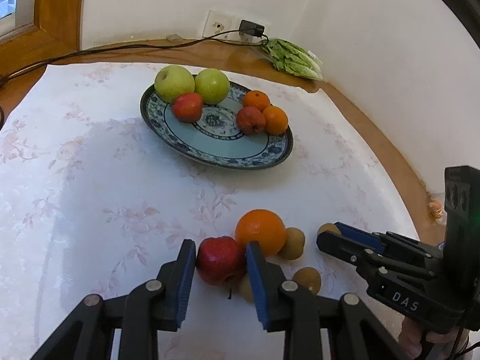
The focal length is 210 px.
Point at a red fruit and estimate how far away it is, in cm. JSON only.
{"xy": [220, 260], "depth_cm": 11.3}
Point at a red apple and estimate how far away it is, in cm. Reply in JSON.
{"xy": [187, 108], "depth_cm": 18.9}
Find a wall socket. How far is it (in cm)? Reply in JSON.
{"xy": [219, 21], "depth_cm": 43.6}
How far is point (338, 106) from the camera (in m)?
0.463
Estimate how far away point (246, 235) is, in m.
0.130
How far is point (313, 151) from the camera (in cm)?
26.3
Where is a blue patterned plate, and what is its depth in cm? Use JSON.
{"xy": [215, 141], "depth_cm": 20.5}
